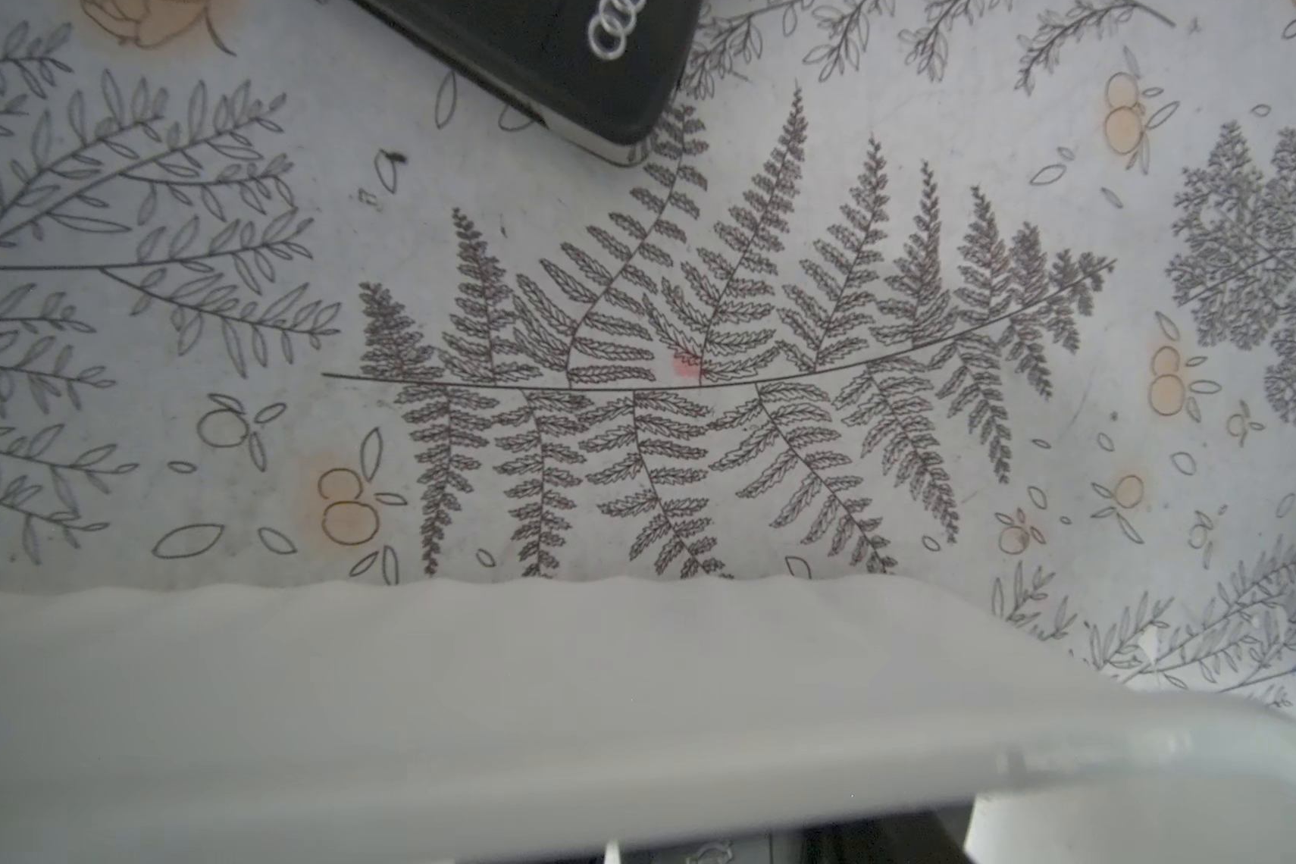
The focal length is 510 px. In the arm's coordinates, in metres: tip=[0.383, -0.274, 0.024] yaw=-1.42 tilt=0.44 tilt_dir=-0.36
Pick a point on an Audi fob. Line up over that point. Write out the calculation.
Audi fob: pixel (569, 32)
Where the gripper would land: (692, 662)
Offset right in the image ≈ -0.022 m
Offset up in the image ≈ 0.102 m
Image right, in the arm's axes = (cos(yaw), sin(yaw)) = (cos(-1.42), sin(-1.42)) = (0.150, -0.989)
Image up, in the arm's axes = (-sin(yaw), cos(yaw)) = (0.989, 0.150)
Move = offset right × image right + offset up × image up = -0.022 × (0.150, -0.989) + 0.102 × (0.989, 0.150) = (0.098, 0.037) m
Target = tip + move = (0.383, -0.274) + (0.098, 0.037) = (0.481, -0.237) m
Length of the move = √(0.098² + 0.037²) = 0.105 m
Lined up to begin with (within 0.02 m)? 0.105 ≥ 0.02, so no
